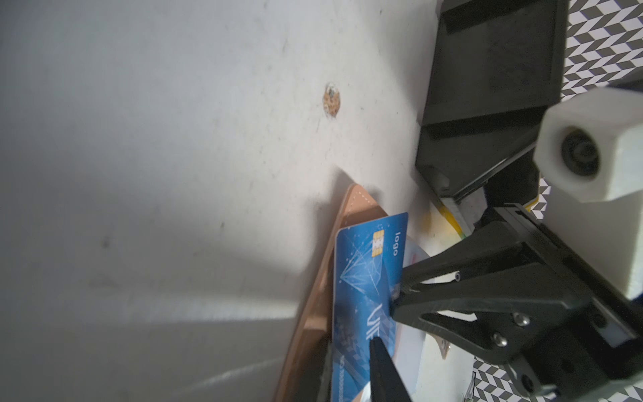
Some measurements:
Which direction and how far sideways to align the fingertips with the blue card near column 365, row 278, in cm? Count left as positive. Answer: -1.3
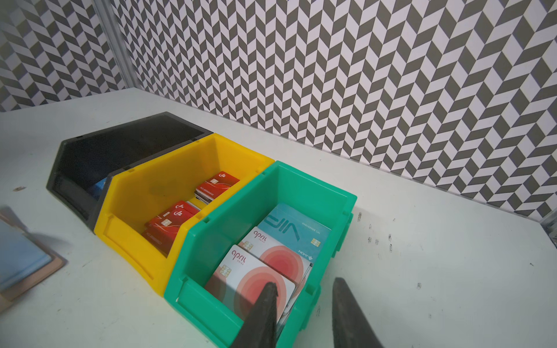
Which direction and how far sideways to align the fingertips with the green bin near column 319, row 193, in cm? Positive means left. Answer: -4.1
